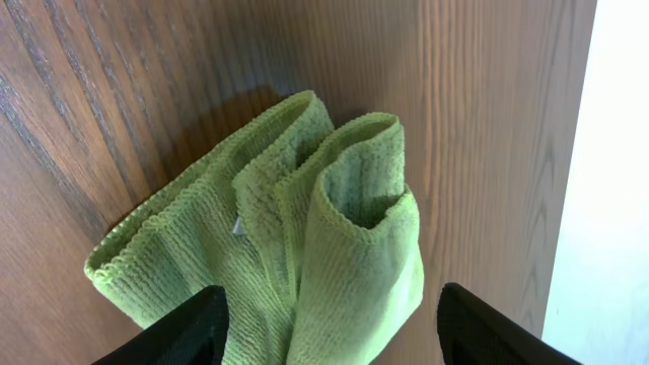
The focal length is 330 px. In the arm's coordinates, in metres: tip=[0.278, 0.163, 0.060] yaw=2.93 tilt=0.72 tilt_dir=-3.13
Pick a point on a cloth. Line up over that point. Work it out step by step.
Cloth: pixel (318, 274)
Spot straight below the gripper: (246, 239)
Offset right in the image ≈ 0.018 m
Offset up in the image ≈ -0.011 m
Image right, in the arm's axes = (cos(yaw), sin(yaw)) = (cos(2.93), sin(2.93)) = (-0.978, 0.210)
Image up, in the arm's axes = (-sin(yaw), cos(yaw)) = (-0.210, -0.978)
Move = offset right × image right + offset up × image up = 0.018 × (-0.978, 0.210) + (-0.011) × (-0.210, -0.978) = (-0.015, 0.015) m
Target = tip + move = (0.278, 0.163) + (-0.015, 0.015) = (0.263, 0.178) m
Length of the move = √((-0.015)² + 0.015²) = 0.021 m
Already lined up (within 0.02 m)? 0.021 ≥ 0.02, so no
